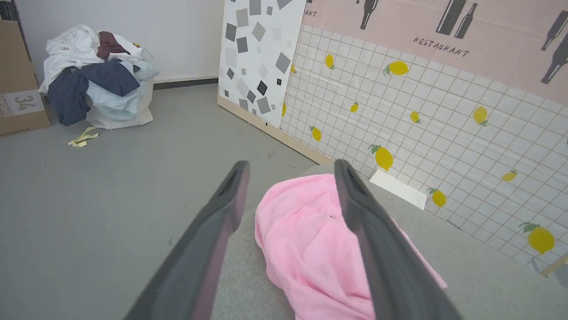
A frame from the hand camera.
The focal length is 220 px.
Could you figure out which of the floor at (88,214) and the spot at pixel (175,66) is farther away?
Answer:
the spot at pixel (175,66)
Determine whether the spot at pixel (247,97) or the lemon wall at (443,120) is closer to the camera.
Answer:
the lemon wall at (443,120)
Compute the depth of the spot at pixel (521,133) in camera coordinates. (Unit: mm)
Answer:
646 mm
What's the camera's distance to the spot at pixel (372,59) in mm?
Answer:
846 mm
In this picture, how far from the camera is the spot at pixel (393,247) in mm?
Answer:
63 mm
Camera distance of the spot at pixel (342,94) in mm?
Answer:
969 mm
How far is the spot at pixel (89,94) from where the picture was taken in mm?
Answer:
937 mm
how far is the lemon wall at (443,120) from the floor at (88,214) in real life
(Unit: mm)
Answer:
1291 mm
